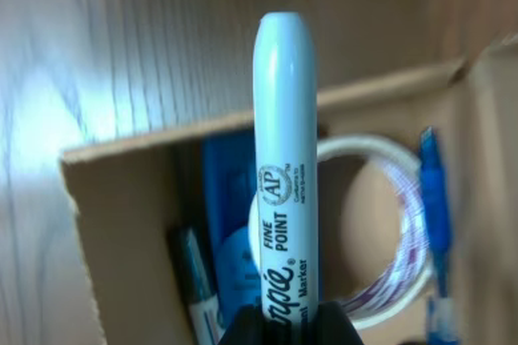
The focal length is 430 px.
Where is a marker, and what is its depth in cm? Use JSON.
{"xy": [285, 59], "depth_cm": 7.5}
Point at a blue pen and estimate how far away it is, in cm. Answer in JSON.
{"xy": [433, 173], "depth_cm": 18.2}
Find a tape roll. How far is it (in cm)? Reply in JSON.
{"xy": [388, 296], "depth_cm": 21.1}
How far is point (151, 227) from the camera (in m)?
0.196
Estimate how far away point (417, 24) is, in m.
0.219
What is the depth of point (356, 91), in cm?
12.7
